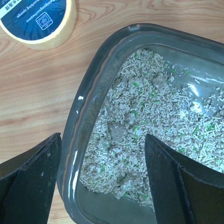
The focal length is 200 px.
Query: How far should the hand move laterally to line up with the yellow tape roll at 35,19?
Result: Probably 0.090 metres left.
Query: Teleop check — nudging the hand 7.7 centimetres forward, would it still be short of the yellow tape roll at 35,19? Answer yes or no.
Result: yes
